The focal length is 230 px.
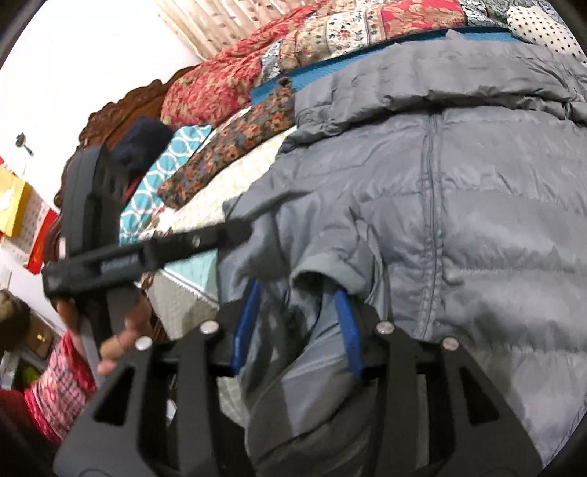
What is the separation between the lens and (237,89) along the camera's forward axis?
2.467 ft

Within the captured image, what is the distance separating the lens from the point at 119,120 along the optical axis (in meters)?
0.824

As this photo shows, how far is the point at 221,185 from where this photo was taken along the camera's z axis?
458mm

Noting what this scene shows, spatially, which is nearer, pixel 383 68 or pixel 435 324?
pixel 435 324

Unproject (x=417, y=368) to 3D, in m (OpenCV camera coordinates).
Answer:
(0.045, 0.049, 0.064)

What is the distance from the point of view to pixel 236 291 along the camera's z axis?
0.454 ft

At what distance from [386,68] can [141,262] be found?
0.350m

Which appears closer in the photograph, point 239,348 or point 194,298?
point 239,348

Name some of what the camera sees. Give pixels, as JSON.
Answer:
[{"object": "sleeve cuff", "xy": [323, 272]}]

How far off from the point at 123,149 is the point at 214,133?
450 millimetres

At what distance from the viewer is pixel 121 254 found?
0.311ft

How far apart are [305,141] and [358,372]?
30.8 cm

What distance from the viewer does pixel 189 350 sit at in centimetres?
6.6

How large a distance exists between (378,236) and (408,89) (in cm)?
18.0

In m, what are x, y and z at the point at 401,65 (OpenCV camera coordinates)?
(0.140, -0.227, 0.215)

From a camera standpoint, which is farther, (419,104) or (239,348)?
(419,104)

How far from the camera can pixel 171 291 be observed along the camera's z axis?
345 mm

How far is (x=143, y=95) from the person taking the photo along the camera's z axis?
896 mm
